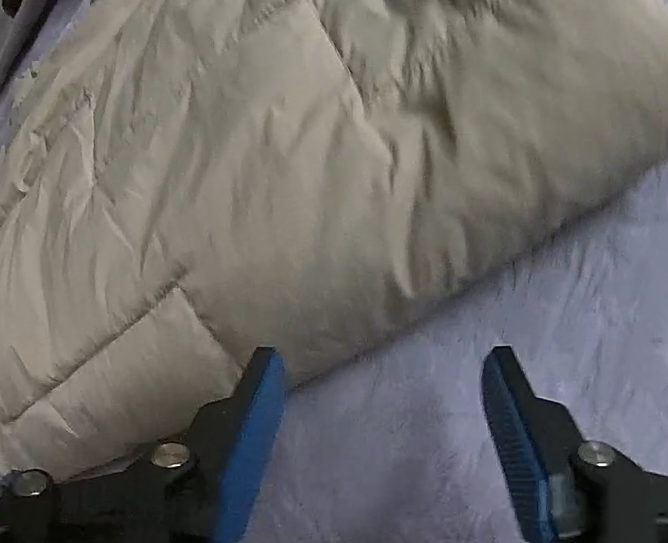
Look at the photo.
Q1. distance from camera to the spot at pixel (367,301) in cm? Leave out the unit.
A1. 14.2

Q2. Depth of the spot at pixel (318,383) from the viewer in cm? Leave out the unit.
A2. 19.4

Q3. ok so the spot at pixel (284,160) and the spot at pixel (107,225), which one is further away from the camera in this shot
A3. spot at pixel (107,225)

Q4. Is the spot at pixel (265,219) located more distant from the camera compared to the spot at pixel (31,485)? True or false?
A4. true

Q5. Estimate the camera's range to the spot at pixel (261,532). Give it in cm. Leave out the unit.
A5. 19.8

Q6. If I drew a straight line from the spot at pixel (107,225) to the spot at pixel (284,160), how long would it be in cm? Leave out the unit.
A6. 8.8

Q7. I'm wondering how far the spot at pixel (31,485) is from the spot at pixel (261,532). Give it in cm. Leave out the unit.
A7. 15.1

